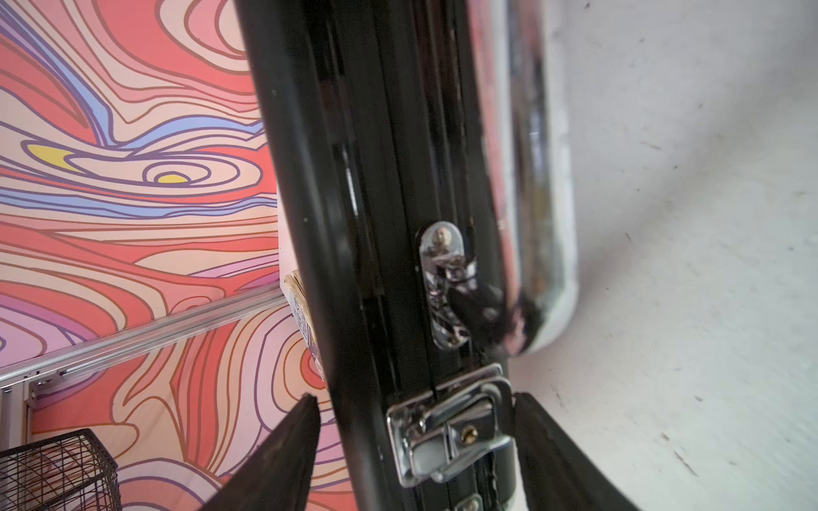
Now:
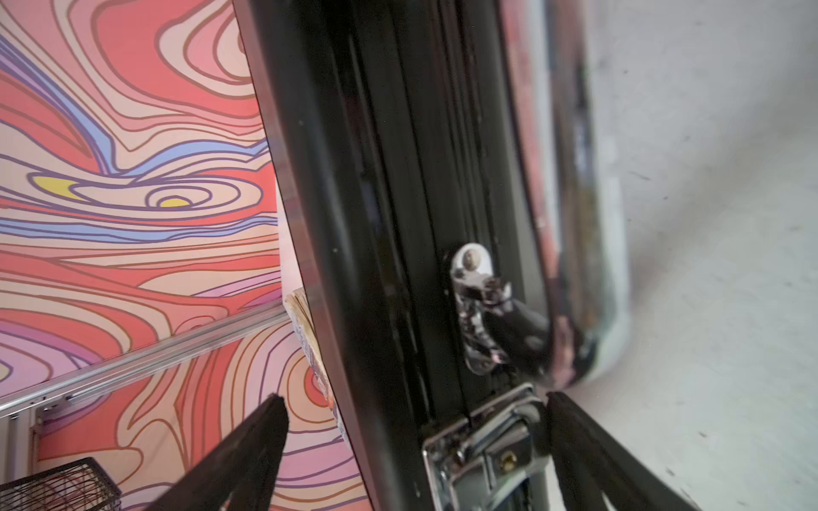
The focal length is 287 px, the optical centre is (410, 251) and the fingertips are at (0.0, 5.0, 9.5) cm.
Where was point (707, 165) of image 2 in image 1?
[718, 134]
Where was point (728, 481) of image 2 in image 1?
[720, 443]
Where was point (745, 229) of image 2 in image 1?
[751, 195]
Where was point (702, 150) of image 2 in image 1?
[714, 119]
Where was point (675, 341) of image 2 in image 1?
[677, 308]
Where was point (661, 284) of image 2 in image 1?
[666, 253]
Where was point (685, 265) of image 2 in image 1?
[691, 233]
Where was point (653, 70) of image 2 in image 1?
[669, 38]
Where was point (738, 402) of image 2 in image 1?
[735, 365]
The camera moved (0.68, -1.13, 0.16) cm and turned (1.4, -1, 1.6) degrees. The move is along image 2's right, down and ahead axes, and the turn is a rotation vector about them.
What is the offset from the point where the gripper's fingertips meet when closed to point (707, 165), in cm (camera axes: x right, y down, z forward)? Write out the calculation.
Same point in image 1: (718, 134)
Lens distortion: small
With the camera's turn undone = (718, 134) rotated by (-1.4, 1, -1.6) degrees = (722, 131)
Disparity in y = 131 − 165 = -34 px
Pixels from centre = 131 − 251 = -120 px
Depth = (focal length × move down − pixels from centre × move ahead) ÷ disparity = (287 × (-1.13) − (-120) × 0.16) ÷ (-34) = (-324.31 − (-19.2)) ÷ (-34) = -305.11 ÷ (-34) = 9.0 cm
Right of the camera ≈ 9.3 cm
Down from the camera ≈ -2.5 cm
Offset = (right, down, depth) − fingertips = (9.3, -2.5, 9.0) − (0.0, 5.0, 9.5) = (9.3, -7.5, -0.5) cm
Is that point where the fingertips would close? no
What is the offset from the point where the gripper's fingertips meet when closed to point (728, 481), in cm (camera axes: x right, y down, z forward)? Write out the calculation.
Same point in image 1: (720, 443)
Lens distortion: small
With the camera's turn undone = (720, 443) rotated by (-1.4, 1, -1.6) degrees = (742, 448)
Disparity in y = 448 − 481 = -33 px
Pixels from centre = 448 − 251 = 197 px
Depth = (focal length × move down − pixels from centre × move ahead) ÷ disparity = (287 × (-1.13) − 197 × 0.16) ÷ (-33) = (-324.31 − 31.52) ÷ (-33) = -355.83 ÷ (-33) = 10.8 cm
Right of the camera ≈ 12.0 cm
Down from the camera ≈ 8.2 cm
Offset = (right, down, depth) − fingertips = (12.0, 8.2, 10.8) − (0.0, 5.0, 9.5) = (12.0, 3.2, 1.3) cm
Is that point where the fingertips would close? no
